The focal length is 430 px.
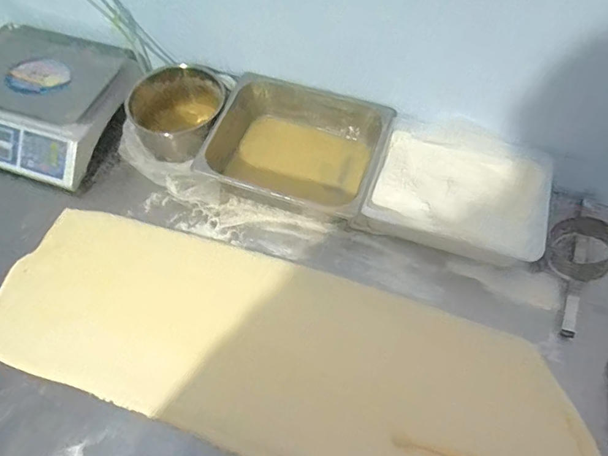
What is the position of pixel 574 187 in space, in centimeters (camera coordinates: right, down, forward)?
(51.9, -7.8, 82.8)

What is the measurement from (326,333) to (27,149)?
0.731 metres

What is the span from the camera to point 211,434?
0.679 meters

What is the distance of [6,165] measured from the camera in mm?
900

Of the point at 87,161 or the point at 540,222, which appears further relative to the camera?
the point at 87,161

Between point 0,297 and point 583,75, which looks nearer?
point 583,75

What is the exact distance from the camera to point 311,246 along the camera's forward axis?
2.706 feet

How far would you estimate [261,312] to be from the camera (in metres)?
0.754

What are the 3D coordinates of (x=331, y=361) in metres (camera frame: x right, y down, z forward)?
(0.045, 0.217, 0.702)

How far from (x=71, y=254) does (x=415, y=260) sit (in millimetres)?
657

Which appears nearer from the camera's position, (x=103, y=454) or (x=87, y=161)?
(x=103, y=454)

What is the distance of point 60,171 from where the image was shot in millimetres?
874

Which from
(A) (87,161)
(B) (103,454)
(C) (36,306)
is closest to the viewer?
(B) (103,454)

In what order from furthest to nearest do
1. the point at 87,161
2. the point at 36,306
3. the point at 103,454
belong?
the point at 87,161 > the point at 36,306 > the point at 103,454

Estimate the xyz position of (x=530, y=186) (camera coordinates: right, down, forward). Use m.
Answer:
(0.402, -0.073, 0.767)

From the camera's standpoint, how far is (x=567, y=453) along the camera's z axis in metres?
0.616

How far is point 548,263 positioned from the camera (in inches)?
31.25

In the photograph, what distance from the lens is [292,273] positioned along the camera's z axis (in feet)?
2.512

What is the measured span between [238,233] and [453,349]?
0.439 m

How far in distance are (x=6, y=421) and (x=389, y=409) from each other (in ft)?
2.033

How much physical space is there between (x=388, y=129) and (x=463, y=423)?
1.725 feet

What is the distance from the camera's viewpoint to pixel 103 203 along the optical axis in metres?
0.906

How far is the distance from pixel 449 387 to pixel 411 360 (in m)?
0.066
